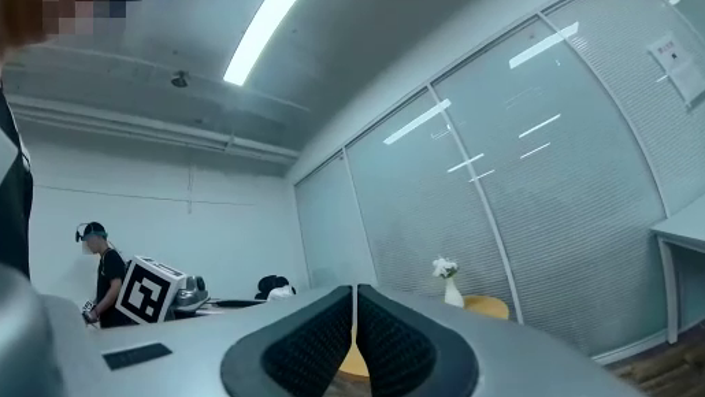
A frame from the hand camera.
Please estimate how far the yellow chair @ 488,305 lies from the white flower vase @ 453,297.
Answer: I get 7.6 inches.
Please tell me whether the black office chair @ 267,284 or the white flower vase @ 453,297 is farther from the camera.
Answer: I think the black office chair.
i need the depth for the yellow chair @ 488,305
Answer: It's about 35.2 inches away.
